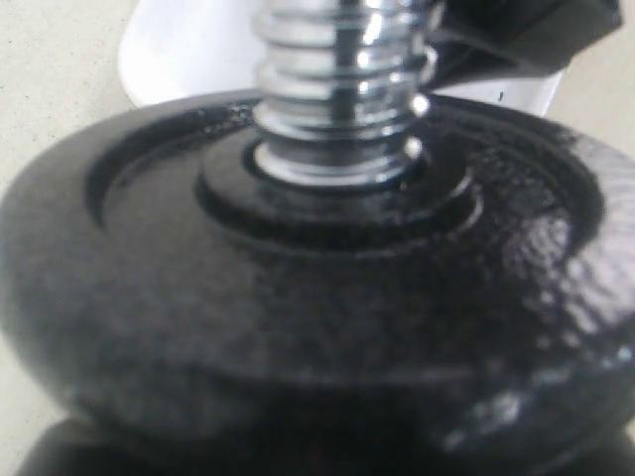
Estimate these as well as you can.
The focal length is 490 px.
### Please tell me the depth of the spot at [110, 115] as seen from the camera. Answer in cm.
25.4 centimeters.

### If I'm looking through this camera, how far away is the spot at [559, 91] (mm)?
242 millimeters.

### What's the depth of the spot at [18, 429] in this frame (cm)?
23.1 centimeters.

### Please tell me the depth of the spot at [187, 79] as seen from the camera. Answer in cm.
25.6 centimeters.

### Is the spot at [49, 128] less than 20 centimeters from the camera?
Nope.

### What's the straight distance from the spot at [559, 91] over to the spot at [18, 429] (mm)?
305 millimeters.

